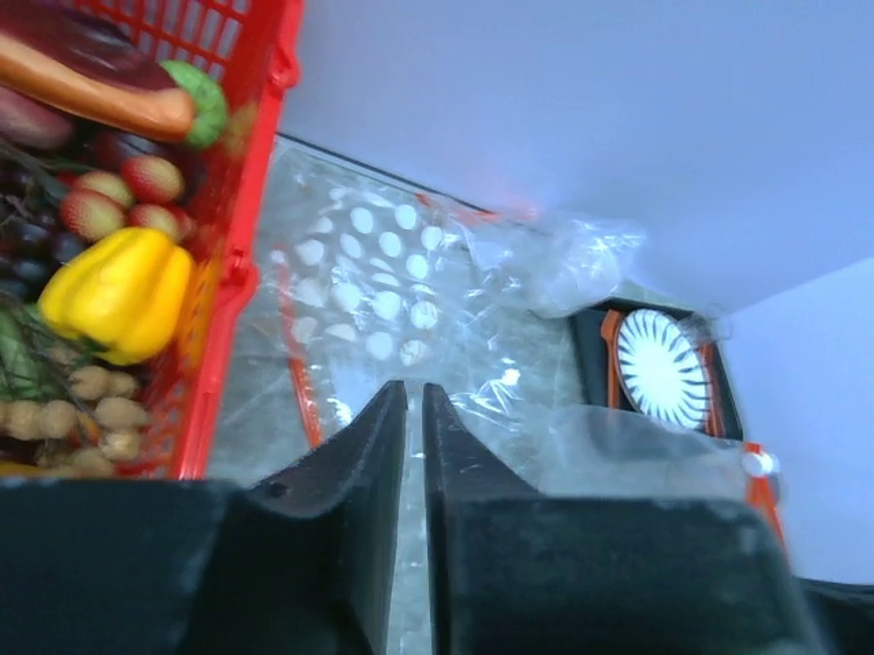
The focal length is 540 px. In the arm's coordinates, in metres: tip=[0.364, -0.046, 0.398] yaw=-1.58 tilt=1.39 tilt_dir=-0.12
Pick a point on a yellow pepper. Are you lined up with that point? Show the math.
Yellow pepper: pixel (116, 296)
Where the gripper would land if lowered vertically: (201, 532)
Offset right in the image ≈ -0.097 m
Offset up in the image ≈ 0.114 m
Image right, in the arm's axes = (cos(yaw), sin(yaw)) = (cos(-1.58), sin(-1.58)) = (-0.009, -1.000)
Image up, in the arm's axes = (-sin(yaw), cos(yaw)) = (1.000, -0.009)
Move = offset right * image right + offset up * image up = -0.097 * (-0.009, -1.000) + 0.114 * (1.000, -0.009) = (0.115, 0.096) m
New position = tip + move = (0.364, -0.046) + (0.115, 0.096) = (0.479, 0.050) m
Length of the move = sqrt(0.115^2 + 0.096^2) = 0.150 m
Lined up (within 0.02 m)? 0.150 >= 0.02, so no
